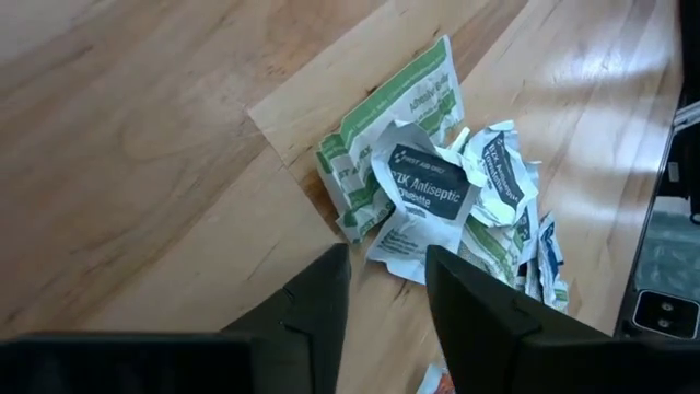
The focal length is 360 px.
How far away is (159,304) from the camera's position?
0.244ft

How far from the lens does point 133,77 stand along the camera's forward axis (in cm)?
6.8

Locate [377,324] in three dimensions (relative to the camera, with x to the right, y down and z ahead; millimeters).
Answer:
(8, 41, 116)

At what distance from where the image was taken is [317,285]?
0.246ft

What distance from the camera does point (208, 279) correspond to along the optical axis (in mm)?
80

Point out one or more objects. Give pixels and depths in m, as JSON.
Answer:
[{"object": "white antiseptic sachet", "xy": [421, 192], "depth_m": 0.121}, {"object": "green-edged packet", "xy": [382, 120], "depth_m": 0.109}]

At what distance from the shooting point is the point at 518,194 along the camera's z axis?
155 millimetres

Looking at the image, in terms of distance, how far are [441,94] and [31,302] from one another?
123 mm

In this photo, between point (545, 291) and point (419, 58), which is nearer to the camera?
point (419, 58)

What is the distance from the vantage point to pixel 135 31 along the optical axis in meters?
0.07

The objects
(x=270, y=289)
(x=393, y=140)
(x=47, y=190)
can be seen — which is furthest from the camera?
(x=393, y=140)

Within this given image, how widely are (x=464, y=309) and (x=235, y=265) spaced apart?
0.174 feet

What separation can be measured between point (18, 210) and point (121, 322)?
0.03 m

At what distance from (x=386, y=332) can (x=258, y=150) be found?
0.07 metres

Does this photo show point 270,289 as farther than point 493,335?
Yes

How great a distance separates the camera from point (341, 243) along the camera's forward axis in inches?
4.06

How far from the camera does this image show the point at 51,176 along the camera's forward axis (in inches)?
2.43

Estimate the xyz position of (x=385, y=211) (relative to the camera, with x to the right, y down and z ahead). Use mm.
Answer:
(11, 4, 114)
